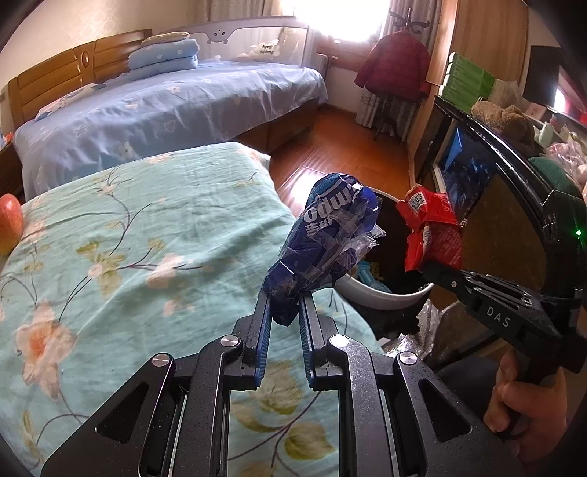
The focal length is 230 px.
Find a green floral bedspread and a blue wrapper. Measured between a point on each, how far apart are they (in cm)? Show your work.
Green floral bedspread: at (135, 260), depth ≈ 18.6 cm
Blue wrapper: at (333, 234), depth ≈ 12.1 cm
Difference in the image plane ≈ 17.1 cm
Depth difference = 18.6 - 12.1 = 6.5 cm
Distance = √(difference in the image plane² + depth difference²) = √(17.1² + 6.5²) = 18.3 cm
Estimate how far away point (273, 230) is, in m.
0.227
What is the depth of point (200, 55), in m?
1.521
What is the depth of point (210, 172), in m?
0.287
